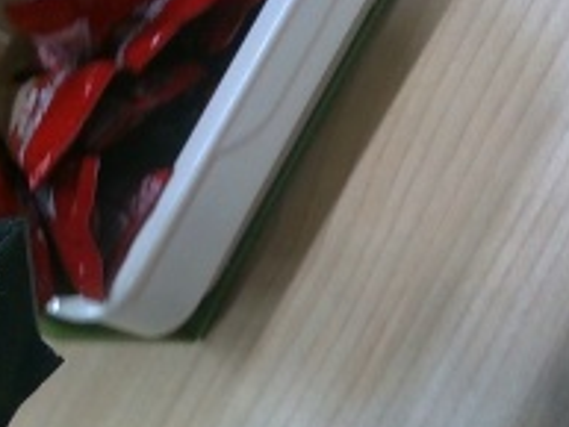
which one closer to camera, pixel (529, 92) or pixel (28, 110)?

pixel (28, 110)

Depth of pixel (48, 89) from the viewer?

12.8 centimetres

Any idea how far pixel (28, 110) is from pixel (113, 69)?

2.1 centimetres

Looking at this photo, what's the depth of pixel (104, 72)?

12.4 centimetres

